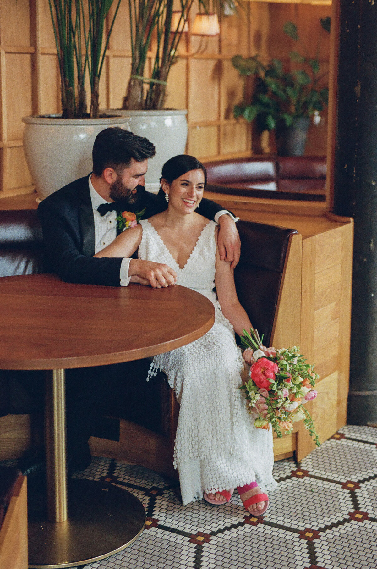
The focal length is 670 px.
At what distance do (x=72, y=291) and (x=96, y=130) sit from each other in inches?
41.2

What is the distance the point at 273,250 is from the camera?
264 centimetres

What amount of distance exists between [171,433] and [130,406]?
0.20 m

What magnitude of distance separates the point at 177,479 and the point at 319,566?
2.31 feet

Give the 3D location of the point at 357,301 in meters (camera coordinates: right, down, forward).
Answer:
(0.80, 0.08, 3.16)

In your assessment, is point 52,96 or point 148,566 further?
point 52,96

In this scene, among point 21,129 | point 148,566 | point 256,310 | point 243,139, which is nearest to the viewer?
point 148,566

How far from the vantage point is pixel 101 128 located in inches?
123

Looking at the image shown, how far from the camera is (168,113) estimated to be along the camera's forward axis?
139 inches

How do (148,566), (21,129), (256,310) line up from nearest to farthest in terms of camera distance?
1. (148,566)
2. (256,310)
3. (21,129)

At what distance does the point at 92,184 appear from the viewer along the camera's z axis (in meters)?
2.78

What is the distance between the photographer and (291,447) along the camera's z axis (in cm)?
289

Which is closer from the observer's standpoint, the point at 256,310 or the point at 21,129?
the point at 256,310

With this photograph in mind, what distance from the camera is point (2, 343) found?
177 centimetres

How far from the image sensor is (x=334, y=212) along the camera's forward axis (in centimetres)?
320

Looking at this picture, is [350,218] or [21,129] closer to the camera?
[350,218]

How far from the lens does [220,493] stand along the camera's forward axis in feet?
8.30

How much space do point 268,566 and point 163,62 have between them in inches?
99.4

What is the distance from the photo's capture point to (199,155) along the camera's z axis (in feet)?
22.0

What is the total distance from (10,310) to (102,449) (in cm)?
102

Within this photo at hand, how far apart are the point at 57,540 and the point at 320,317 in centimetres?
144

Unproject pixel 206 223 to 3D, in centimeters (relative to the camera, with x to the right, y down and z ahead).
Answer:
(8, -26, 287)

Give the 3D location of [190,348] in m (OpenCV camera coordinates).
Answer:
(0.01, 0.24, 2.50)
